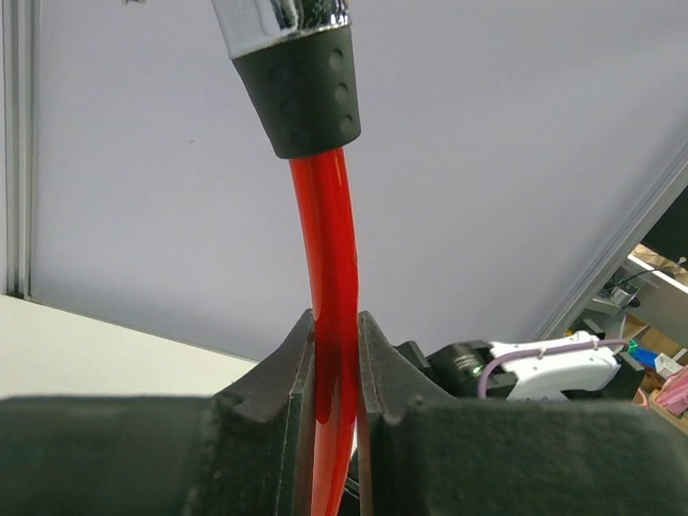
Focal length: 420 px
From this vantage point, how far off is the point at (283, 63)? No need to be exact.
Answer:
around 8 centimetres
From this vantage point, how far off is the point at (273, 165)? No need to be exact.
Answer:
around 70 centimetres
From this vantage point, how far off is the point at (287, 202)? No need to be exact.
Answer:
around 73 centimetres
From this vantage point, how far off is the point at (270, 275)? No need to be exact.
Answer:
around 81 centimetres
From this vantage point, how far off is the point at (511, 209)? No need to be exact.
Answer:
around 74 centimetres
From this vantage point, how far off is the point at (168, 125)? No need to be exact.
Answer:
around 66 centimetres
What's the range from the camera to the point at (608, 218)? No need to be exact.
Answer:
around 76 centimetres
